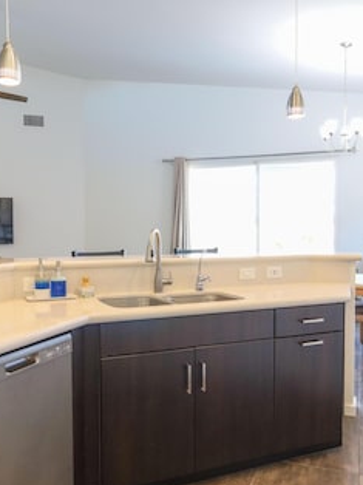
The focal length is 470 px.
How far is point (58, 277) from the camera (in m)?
2.365
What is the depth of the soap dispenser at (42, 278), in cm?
234.3
